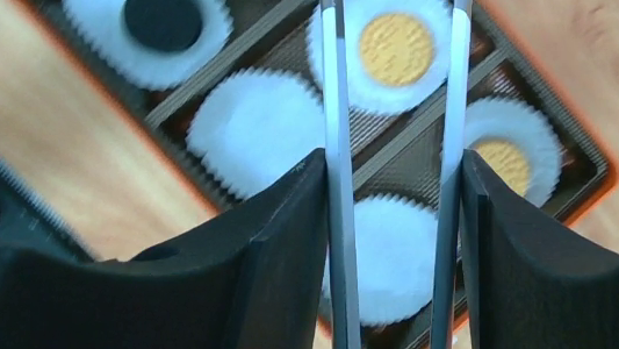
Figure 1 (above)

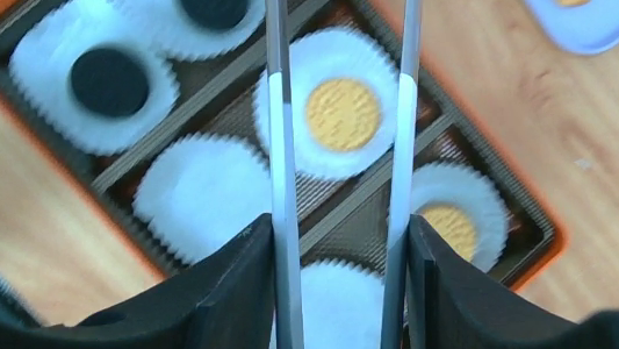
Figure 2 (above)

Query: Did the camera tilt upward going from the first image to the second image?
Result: Yes.
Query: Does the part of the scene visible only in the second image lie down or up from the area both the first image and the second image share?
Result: Up.
